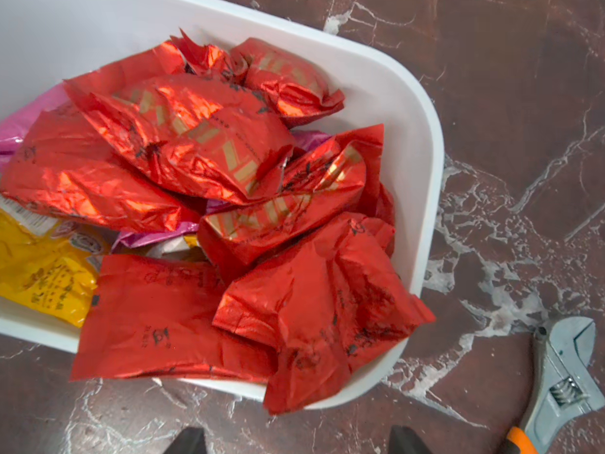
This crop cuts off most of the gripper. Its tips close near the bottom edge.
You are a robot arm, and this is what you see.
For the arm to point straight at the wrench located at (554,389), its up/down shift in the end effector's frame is 7.6 centimetres down.
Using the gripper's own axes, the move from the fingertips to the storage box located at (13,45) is 15.1 centimetres left, 10.4 centimetres up and 13.7 centimetres forward.
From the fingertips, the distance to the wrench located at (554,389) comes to 20.3 centimetres.
